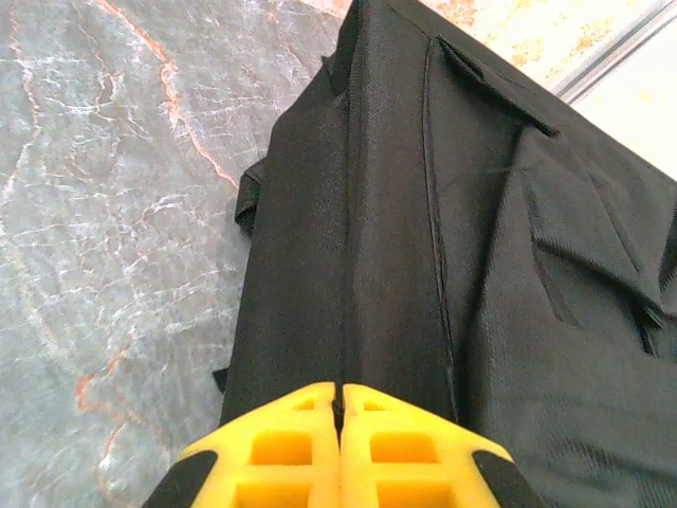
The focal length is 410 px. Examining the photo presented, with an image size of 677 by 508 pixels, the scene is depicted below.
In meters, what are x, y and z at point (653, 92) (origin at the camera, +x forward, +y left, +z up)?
(0.561, -0.425, 0.216)

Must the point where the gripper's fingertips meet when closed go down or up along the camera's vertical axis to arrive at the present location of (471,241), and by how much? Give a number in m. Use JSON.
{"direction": "up", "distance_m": 0.038}

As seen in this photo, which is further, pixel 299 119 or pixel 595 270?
pixel 299 119

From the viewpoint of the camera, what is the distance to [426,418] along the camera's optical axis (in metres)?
0.074

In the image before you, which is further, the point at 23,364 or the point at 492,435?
the point at 23,364

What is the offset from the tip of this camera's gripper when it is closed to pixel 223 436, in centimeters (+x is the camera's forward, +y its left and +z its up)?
(-2.5, 2.0, 0.4)

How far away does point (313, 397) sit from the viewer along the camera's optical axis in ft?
0.273

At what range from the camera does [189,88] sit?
27.0 cm

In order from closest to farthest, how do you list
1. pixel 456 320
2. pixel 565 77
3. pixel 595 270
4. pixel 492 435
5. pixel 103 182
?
pixel 492 435, pixel 456 320, pixel 595 270, pixel 103 182, pixel 565 77

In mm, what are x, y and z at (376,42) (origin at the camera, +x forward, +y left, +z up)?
(162, -13, 82)

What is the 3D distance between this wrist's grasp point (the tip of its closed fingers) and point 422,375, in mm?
29

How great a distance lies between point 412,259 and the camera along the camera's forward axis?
0.130 metres

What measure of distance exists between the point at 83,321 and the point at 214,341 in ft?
0.183

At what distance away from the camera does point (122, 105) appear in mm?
237

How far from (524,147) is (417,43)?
0.062m

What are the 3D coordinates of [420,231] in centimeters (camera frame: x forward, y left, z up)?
(13.6, -2.5, 0.6)

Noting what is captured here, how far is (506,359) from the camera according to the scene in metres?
0.110

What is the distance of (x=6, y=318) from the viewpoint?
16.1 centimetres

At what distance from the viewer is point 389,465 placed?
61 millimetres

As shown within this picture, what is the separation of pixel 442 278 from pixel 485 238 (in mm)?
24

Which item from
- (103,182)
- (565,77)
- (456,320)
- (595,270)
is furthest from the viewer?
(565,77)

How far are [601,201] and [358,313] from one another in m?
0.119

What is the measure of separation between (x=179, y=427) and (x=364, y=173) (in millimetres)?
130

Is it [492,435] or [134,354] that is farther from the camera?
[134,354]

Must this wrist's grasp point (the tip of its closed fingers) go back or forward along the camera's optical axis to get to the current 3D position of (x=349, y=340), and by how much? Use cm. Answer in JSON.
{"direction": "forward", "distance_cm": 2.0}

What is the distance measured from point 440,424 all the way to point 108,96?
252mm

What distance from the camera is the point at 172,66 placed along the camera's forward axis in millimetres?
272
